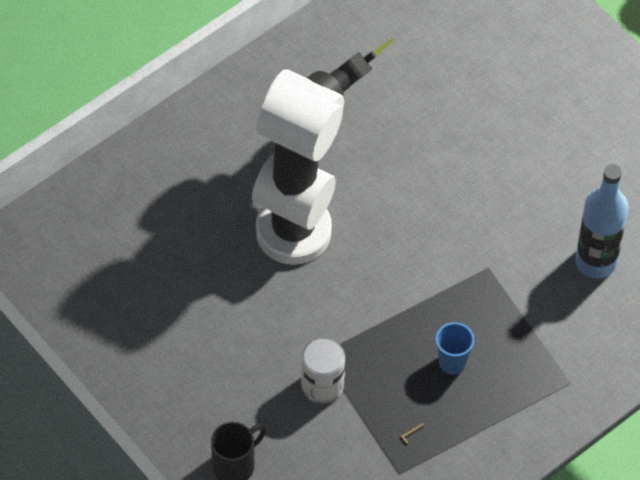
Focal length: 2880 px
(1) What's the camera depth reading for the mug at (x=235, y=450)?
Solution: 4.97 metres
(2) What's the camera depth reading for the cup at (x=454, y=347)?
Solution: 5.06 metres
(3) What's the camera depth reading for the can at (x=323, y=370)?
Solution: 4.93 metres
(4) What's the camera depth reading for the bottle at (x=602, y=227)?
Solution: 5.00 metres
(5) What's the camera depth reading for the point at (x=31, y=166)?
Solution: 5.18 metres
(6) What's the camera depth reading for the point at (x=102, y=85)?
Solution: 6.44 metres
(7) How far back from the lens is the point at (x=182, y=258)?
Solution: 5.16 metres
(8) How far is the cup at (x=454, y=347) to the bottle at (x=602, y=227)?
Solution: 0.33 metres
